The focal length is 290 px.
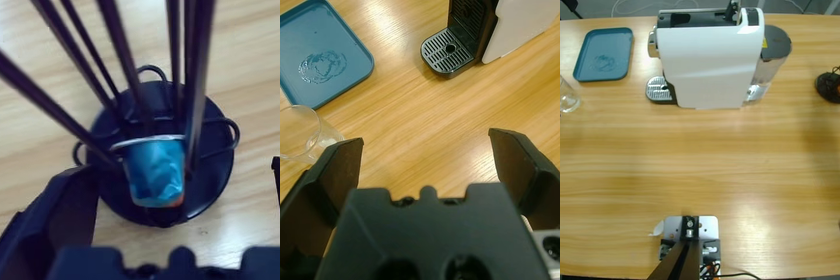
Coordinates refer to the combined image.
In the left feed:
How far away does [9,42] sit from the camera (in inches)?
10.47

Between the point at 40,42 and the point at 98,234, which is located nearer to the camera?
the point at 98,234

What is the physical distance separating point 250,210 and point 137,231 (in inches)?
3.37

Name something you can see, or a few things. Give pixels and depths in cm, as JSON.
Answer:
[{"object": "small teal-blue foil capsule", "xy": [155, 172], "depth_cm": 14.0}]

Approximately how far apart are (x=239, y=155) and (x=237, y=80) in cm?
6.2

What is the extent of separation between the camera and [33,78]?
25.3 cm

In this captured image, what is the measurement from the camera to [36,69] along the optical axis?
0.26 m

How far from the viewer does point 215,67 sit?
0.24 metres

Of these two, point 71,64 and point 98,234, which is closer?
point 98,234

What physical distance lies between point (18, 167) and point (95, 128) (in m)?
0.07

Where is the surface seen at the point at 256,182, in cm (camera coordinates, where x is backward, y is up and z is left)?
(-20.5, -3.2, -8.7)

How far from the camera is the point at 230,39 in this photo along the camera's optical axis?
24.1 centimetres

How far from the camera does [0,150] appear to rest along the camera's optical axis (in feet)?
0.79

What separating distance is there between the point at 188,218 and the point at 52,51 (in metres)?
0.17

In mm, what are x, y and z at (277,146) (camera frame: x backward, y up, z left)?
(-211, -4, -106)

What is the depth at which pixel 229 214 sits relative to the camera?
0.20 meters

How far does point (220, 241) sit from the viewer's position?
0.20 metres

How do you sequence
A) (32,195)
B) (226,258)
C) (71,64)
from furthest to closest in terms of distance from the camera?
(71,64), (32,195), (226,258)
